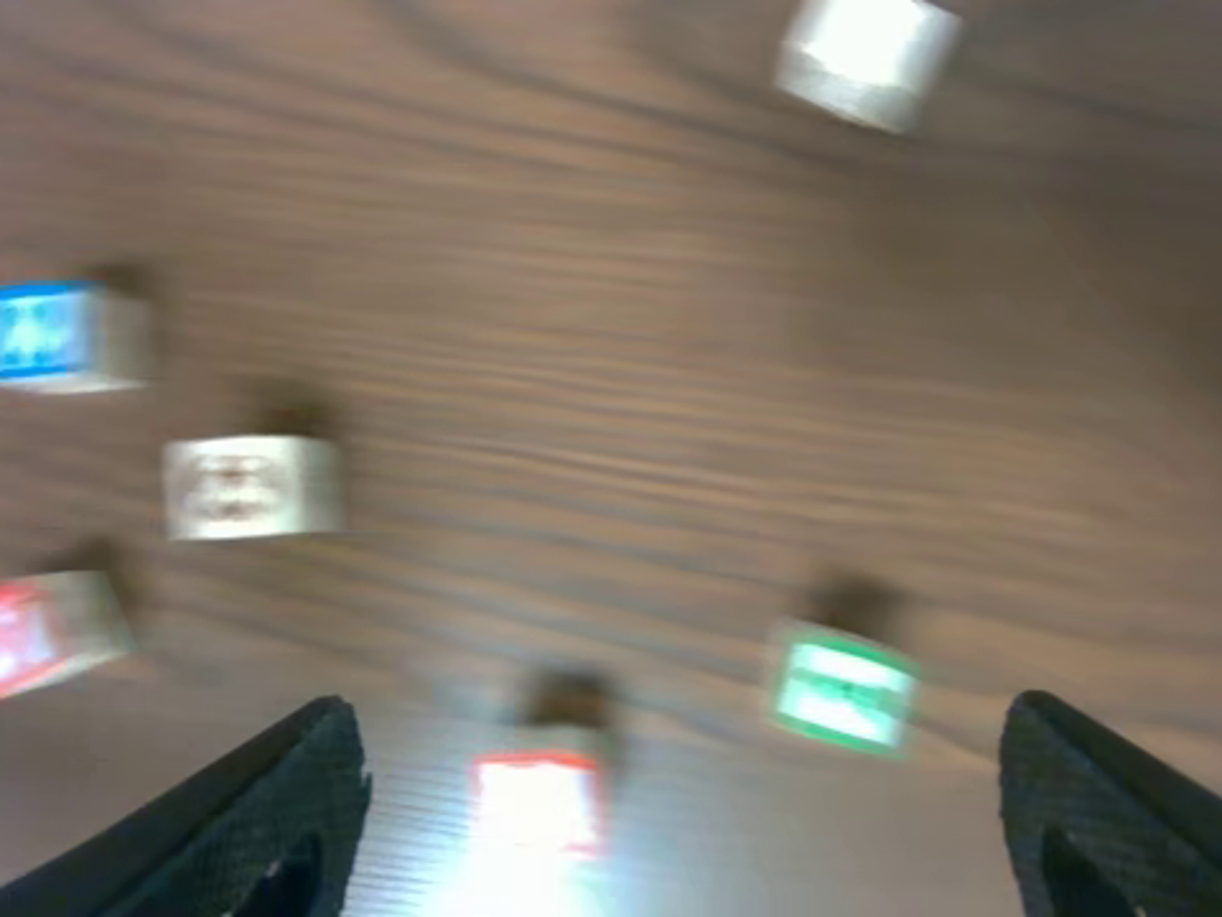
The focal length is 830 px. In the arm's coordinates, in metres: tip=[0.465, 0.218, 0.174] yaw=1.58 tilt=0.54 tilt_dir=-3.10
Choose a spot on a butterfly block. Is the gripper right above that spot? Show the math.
Butterfly block: at (29, 632)
Going straight down, the gripper lands at: (683, 619)
Offset right in the image: about -0.198 m
Offset up in the image: about -0.003 m
Image right, in the arm's axes = (cos(yaw), sin(yaw)) = (cos(1.58), sin(1.58)) = (-0.009, 1.000)
Image up, in the arm's axes = (-sin(yaw), cos(yaw)) = (-1.000, -0.009)
Move = offset right * image right + offset up * image up = -0.198 * (-0.009, 1.000) + (-0.003) * (-1.000, -0.009) = (0.005, -0.198) m
Goal = tip + move = (0.465, 0.218) + (0.005, -0.198) = (0.470, 0.020) m
Length of the move = sqrt(0.005^2 + (-0.198)^2) = 0.198 m
Lined up (within 0.02 m)? 0.198 >= 0.02, so no
